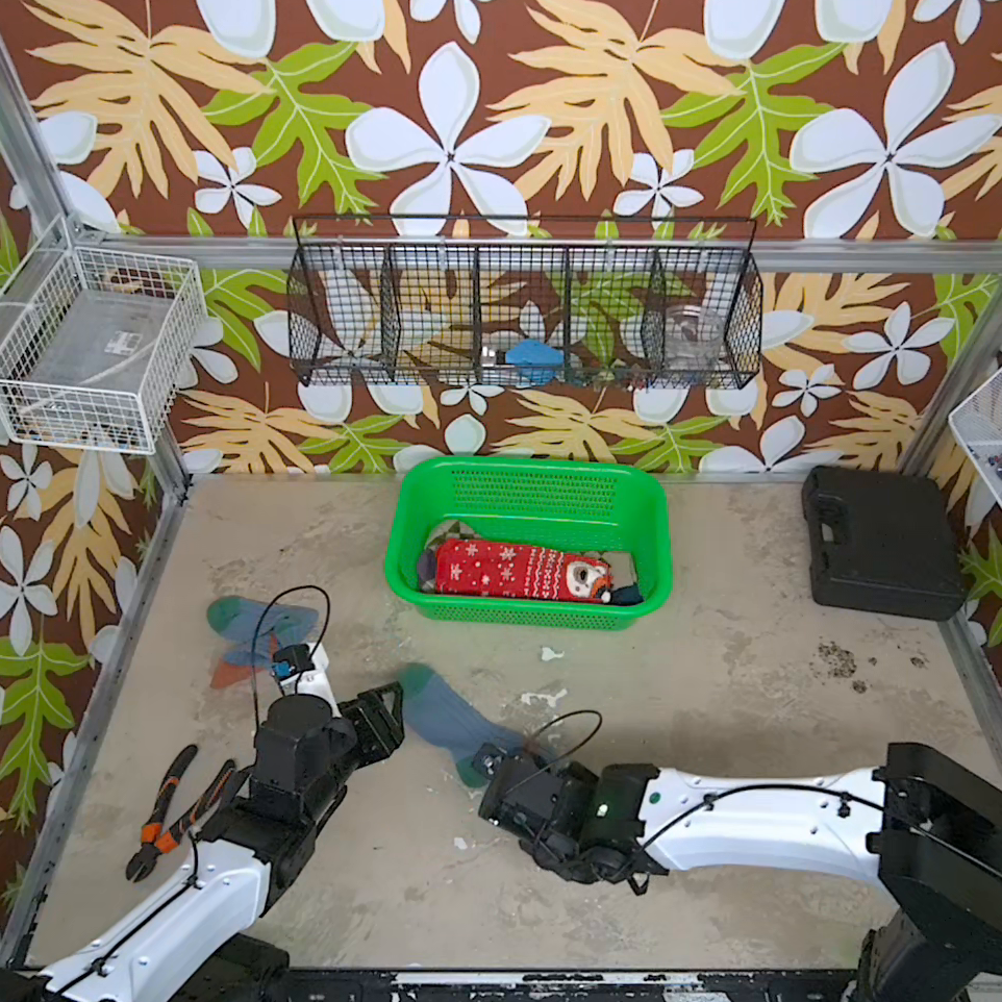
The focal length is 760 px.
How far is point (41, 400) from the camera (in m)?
0.78
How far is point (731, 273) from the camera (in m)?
0.95
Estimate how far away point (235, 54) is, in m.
0.79
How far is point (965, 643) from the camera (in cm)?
109.0
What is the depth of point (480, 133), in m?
0.85
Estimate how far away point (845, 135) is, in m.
0.85
